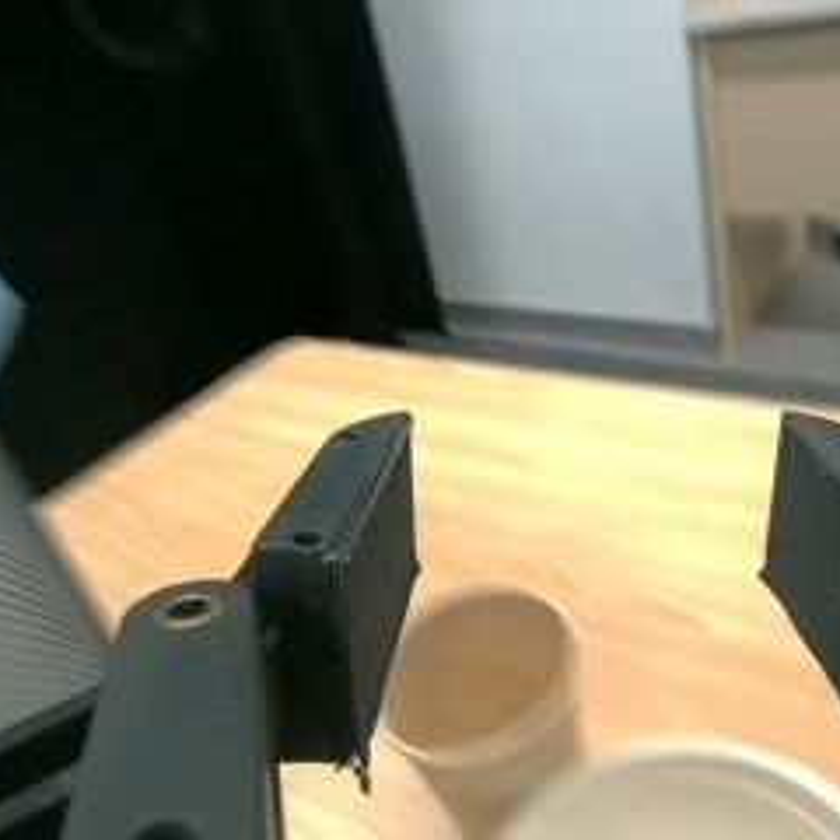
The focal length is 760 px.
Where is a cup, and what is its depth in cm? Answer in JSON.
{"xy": [488, 666], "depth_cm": 30.4}
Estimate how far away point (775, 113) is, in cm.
139.4
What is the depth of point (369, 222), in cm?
168.1
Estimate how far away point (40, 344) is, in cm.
135.8
